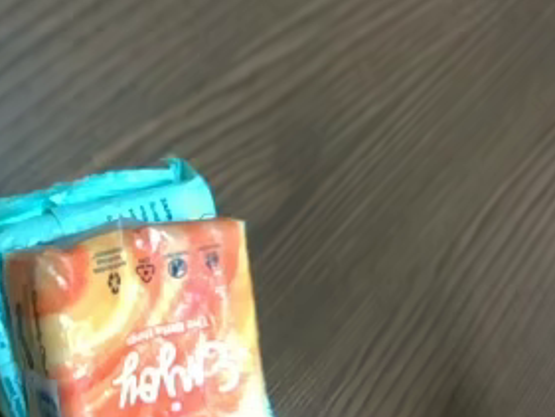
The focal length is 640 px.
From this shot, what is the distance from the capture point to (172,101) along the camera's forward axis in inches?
11.87

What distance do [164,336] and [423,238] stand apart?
0.276 metres

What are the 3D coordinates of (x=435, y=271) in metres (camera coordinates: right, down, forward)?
(0.092, 0.038, 0.393)

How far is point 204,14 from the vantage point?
32.0 cm

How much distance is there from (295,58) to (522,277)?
0.711 feet

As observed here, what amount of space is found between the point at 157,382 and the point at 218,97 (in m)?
0.204

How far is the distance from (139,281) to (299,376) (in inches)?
8.02

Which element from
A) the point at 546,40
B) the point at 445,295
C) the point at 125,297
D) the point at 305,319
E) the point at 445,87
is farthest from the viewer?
the point at 546,40

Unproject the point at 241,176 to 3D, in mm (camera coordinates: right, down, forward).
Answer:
(-19, -15, 319)

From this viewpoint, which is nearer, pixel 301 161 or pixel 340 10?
pixel 301 161

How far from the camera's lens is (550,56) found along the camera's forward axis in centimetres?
49.7

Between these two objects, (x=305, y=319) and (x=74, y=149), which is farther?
(x=305, y=319)

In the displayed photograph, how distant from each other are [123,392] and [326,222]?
0.746ft

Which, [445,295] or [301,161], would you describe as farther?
[445,295]

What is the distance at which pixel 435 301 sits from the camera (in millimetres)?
389

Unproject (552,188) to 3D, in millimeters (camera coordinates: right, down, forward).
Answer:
(189, -13, 475)

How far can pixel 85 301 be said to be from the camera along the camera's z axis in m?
0.126

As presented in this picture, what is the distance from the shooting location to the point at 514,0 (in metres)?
0.479

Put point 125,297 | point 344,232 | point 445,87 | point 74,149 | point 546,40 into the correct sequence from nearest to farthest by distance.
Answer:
point 125,297 < point 74,149 < point 344,232 < point 445,87 < point 546,40

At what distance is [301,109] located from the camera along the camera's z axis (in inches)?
13.70

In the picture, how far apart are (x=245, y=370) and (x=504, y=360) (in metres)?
0.314

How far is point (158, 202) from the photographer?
0.539ft

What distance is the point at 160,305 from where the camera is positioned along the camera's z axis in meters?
0.138
